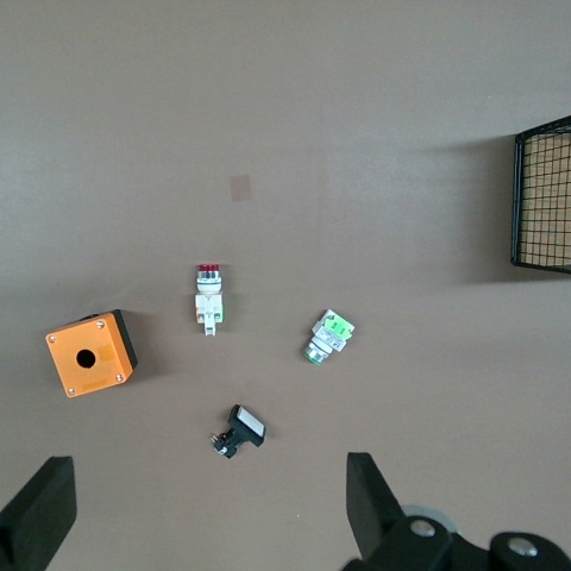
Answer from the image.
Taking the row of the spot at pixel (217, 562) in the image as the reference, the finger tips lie above it.
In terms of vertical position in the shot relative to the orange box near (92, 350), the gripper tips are further down.
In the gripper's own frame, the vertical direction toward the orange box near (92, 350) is down.
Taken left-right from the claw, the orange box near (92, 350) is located 15.8 cm left.
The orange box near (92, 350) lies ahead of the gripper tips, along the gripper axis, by 34.7 cm.
